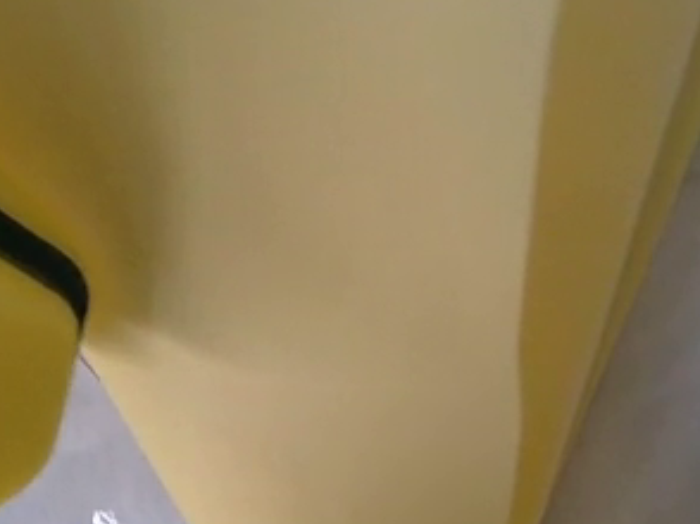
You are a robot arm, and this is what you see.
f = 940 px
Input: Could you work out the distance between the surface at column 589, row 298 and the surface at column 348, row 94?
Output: around 23 mm
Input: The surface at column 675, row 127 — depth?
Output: around 64 mm
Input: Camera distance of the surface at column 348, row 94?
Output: around 72 mm
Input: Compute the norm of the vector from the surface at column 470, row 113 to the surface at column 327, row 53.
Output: around 12 mm
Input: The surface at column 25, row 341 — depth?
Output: around 63 mm
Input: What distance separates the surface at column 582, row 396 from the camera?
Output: around 70 mm
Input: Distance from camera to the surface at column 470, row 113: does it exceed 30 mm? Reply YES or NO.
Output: YES
